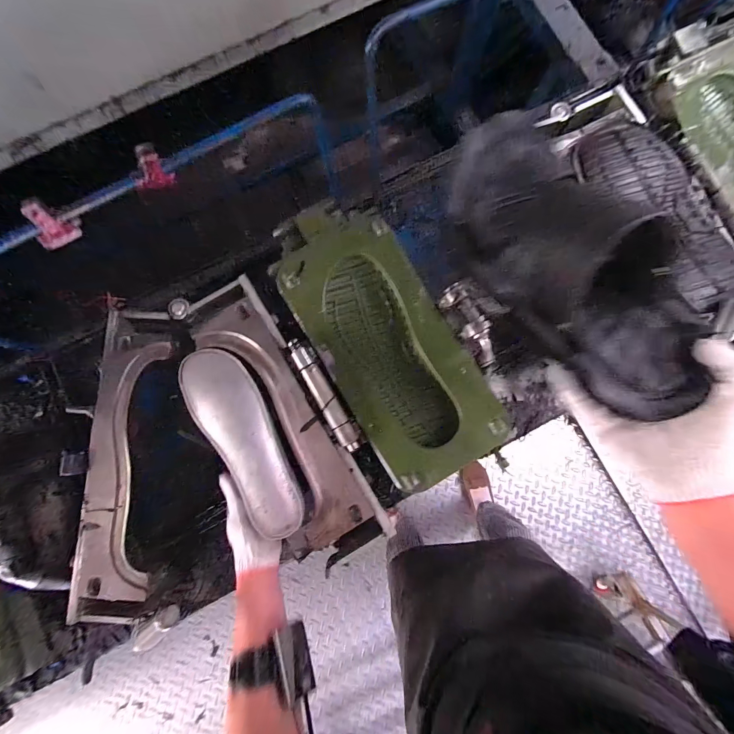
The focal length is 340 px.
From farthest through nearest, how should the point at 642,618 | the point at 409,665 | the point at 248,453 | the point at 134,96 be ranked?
the point at 642,618
the point at 134,96
the point at 409,665
the point at 248,453

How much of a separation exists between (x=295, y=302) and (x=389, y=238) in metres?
0.152

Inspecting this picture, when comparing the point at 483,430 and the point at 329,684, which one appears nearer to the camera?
the point at 483,430

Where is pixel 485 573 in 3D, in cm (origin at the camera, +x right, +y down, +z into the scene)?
(21.9, 38.5, 63.0)

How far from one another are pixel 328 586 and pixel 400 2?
1.651 m

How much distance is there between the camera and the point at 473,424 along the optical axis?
0.431m

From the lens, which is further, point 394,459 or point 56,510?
point 56,510

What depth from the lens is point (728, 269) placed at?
42.6 centimetres

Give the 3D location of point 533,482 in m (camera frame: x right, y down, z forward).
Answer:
(0.577, 0.402, 1.187)

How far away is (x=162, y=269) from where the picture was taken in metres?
0.520

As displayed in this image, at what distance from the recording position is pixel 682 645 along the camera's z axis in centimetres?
27.2

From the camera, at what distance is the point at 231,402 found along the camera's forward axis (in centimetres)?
41.5

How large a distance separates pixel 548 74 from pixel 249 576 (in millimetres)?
1234

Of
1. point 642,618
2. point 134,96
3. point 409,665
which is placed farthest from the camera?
point 642,618

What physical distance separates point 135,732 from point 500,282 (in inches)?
65.52

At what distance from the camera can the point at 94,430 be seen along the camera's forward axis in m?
0.409

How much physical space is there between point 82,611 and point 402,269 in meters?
0.589

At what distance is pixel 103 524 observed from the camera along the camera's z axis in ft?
1.311

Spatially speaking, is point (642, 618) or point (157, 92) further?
point (642, 618)

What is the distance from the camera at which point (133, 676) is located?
1.040 metres

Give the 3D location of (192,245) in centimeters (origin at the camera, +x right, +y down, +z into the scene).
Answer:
(-29.6, -20.4, 56.2)

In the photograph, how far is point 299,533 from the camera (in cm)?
55.8

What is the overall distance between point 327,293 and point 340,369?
10.5 cm
